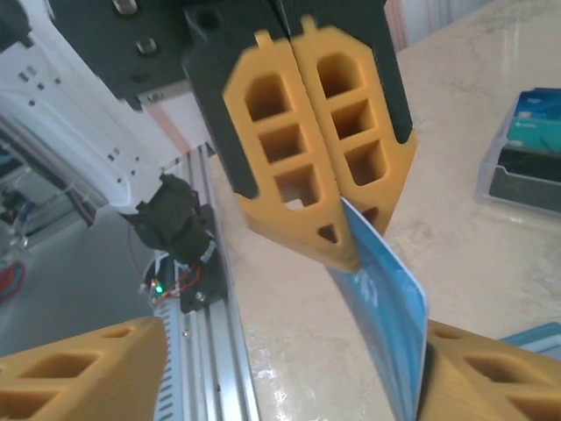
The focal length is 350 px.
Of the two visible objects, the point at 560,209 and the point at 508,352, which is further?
the point at 560,209

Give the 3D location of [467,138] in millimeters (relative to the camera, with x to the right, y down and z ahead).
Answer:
(261, -97, 474)

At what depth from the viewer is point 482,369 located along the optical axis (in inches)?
2.85

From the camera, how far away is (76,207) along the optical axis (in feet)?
2.46

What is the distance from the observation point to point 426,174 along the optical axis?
1.514ft

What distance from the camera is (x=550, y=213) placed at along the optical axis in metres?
0.36

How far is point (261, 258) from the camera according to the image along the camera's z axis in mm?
489

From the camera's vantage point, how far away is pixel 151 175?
1.393 ft

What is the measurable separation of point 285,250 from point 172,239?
0.15m

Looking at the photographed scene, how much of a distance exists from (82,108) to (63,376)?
0.36 meters

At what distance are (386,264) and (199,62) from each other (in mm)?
64

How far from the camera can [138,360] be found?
0.260 ft

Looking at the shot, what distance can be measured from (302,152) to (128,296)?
0.55 metres

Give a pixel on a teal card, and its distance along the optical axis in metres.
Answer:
[536, 123], 0.370 metres

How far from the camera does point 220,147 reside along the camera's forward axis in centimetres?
8.4

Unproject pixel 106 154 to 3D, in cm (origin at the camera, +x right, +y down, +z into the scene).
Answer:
(-19.1, -6.0, 38.2)

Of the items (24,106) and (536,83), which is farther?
(536,83)

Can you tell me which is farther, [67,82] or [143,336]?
[67,82]
